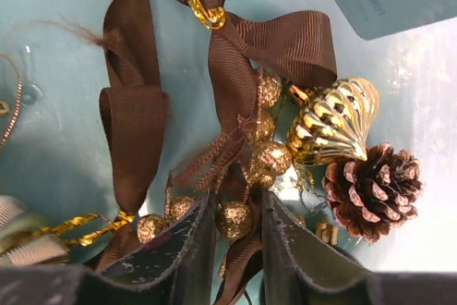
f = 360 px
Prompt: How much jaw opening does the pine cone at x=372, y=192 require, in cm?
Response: Around 3.4cm, I'd say.

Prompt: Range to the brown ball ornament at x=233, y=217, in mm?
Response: Roughly 130mm.

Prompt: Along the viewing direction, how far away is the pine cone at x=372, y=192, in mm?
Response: Its depth is about 133mm.

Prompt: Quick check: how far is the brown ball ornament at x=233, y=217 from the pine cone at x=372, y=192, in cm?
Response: ~5.2cm

